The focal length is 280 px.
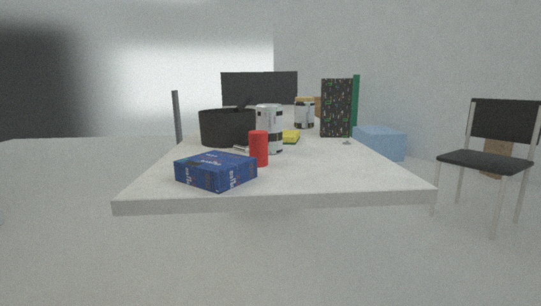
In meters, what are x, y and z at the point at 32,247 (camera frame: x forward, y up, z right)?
(1.745, -0.597, -1.511)

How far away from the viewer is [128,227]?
196.5 cm

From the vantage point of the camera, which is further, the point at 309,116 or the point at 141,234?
the point at 141,234

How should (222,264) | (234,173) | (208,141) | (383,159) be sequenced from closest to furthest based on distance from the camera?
(234,173)
(383,159)
(208,141)
(222,264)

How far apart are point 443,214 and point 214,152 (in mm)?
2131

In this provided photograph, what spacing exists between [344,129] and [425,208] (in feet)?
5.688

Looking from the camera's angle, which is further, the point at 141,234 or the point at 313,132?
the point at 141,234

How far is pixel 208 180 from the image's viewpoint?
457mm

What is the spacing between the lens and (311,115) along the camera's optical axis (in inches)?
40.10

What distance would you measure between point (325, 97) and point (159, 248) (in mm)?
1441

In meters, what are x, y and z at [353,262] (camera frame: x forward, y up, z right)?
(1.547, -0.619, 0.464)

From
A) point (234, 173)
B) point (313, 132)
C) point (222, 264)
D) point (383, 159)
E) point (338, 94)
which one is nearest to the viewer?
point (234, 173)

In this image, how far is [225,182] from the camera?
0.458 metres

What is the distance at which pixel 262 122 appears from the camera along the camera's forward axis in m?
0.661

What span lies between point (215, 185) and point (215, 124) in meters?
0.326

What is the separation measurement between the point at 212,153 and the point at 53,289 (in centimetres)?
145.3

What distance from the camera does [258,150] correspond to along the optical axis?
57.5 centimetres

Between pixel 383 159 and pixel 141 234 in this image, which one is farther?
pixel 141 234

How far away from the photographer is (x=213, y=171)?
0.445 m

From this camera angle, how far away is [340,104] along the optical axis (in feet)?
2.769

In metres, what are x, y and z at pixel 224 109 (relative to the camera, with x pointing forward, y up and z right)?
(0.890, 0.141, -0.148)

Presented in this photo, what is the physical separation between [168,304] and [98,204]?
1.465 meters

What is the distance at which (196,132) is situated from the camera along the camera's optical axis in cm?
99.2
